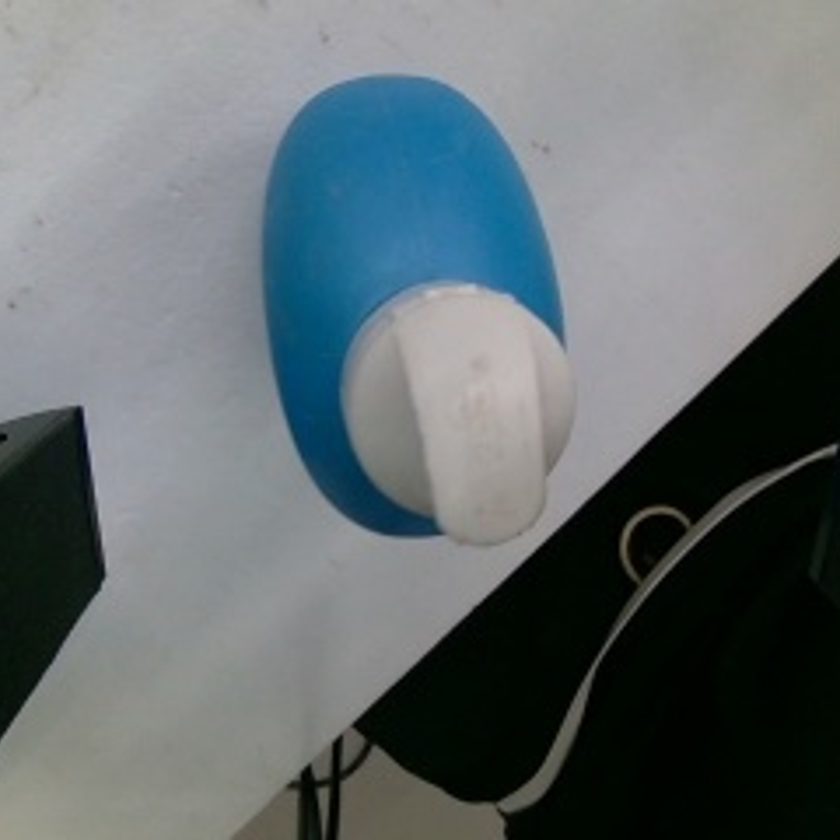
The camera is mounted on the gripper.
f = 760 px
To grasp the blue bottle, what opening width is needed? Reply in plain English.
To grasp the blue bottle, the gripper must open about 48 millimeters.

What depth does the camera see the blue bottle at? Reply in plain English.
From the viewpoint of this photo, the blue bottle is 114 millimeters away.

